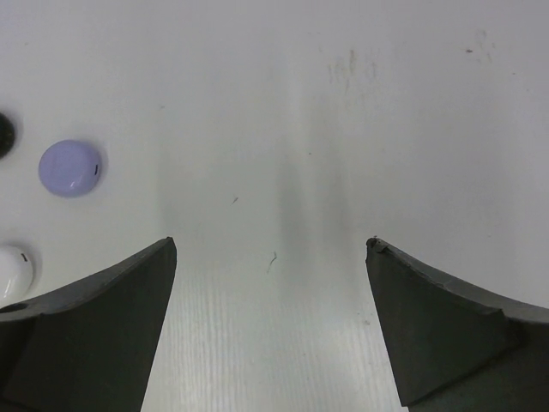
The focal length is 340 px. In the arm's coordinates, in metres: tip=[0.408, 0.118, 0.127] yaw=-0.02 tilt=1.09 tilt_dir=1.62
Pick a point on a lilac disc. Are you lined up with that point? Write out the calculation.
Lilac disc: at (69, 167)
Going straight down, the gripper lands at: (289, 256)
Error right in the picture ≈ -0.176 m
Error up in the picture ≈ 0.070 m
Picture right, in the arm's axes = (cos(yaw), sin(yaw)) = (cos(-0.02), sin(-0.02)) = (1.000, -0.020)
Picture up, in the arm's axes = (-sin(yaw), cos(yaw)) = (0.020, 1.000)
Move = error right * picture right + error up * picture up = -0.176 * (1.000, -0.020) + 0.070 * (0.020, 1.000) = (-0.175, 0.074) m
New position = tip + move = (0.408, 0.118) + (-0.175, 0.074) = (0.233, 0.192) m
Distance to move = sqrt((-0.175)^2 + 0.074^2) = 0.190 m
Lined up (within 0.02 m)? 0.190 >= 0.02, so no
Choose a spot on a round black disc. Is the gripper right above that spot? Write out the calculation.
Round black disc: at (6, 126)
Going straight down, the gripper lands at: (289, 256)
Error right in the picture ≈ -0.250 m
Error up in the picture ≈ 0.114 m
Picture right, in the arm's axes = (cos(yaw), sin(yaw)) = (cos(-0.02), sin(-0.02)) = (1.000, -0.020)
Picture up, in the arm's axes = (-sin(yaw), cos(yaw)) = (0.020, 1.000)
Move = error right * picture right + error up * picture up = -0.250 * (1.000, -0.020) + 0.114 * (0.020, 1.000) = (-0.248, 0.119) m
New position = tip + move = (0.408, 0.118) + (-0.248, 0.119) = (0.160, 0.237) m
Distance to move = sqrt((-0.248)^2 + 0.119^2) = 0.275 m
Lined up (within 0.02 m)? 0.275 >= 0.02, so no
